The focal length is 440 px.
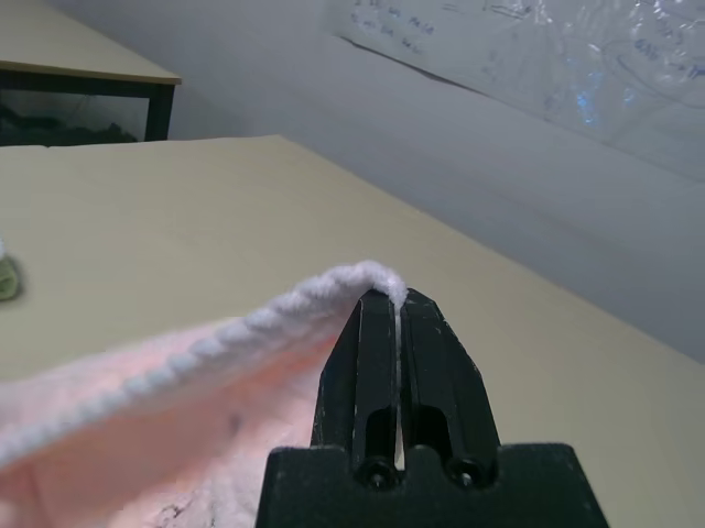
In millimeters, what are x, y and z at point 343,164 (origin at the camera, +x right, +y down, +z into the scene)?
(-2, -349, 1494)

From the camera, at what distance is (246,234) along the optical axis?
0.643 meters

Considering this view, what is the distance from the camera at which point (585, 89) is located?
1.063 m

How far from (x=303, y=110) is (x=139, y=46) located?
958mm

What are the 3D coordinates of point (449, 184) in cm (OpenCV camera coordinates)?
(32.0, -24.5, 130.2)

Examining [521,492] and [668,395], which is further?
[668,395]

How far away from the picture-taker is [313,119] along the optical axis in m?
1.520

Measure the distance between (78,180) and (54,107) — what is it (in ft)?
6.643

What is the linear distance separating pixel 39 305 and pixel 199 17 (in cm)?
165.8

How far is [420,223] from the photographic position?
93.6 cm

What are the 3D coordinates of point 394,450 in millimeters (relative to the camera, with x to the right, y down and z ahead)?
(9, 34, 79)

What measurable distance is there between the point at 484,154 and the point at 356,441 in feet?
4.168

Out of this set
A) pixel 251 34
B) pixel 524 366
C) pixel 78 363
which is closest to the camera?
pixel 78 363

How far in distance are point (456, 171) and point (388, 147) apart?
23.8 centimetres

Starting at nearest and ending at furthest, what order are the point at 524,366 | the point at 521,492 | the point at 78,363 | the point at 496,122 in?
the point at 521,492, the point at 78,363, the point at 524,366, the point at 496,122

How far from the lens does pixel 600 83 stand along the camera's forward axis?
1042 millimetres

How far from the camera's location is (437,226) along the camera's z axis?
0.958 m

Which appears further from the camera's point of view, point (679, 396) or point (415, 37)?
point (415, 37)

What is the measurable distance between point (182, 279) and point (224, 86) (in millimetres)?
1440

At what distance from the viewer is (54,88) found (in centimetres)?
103.4

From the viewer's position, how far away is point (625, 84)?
3.338 ft

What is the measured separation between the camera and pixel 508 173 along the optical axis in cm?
120.5
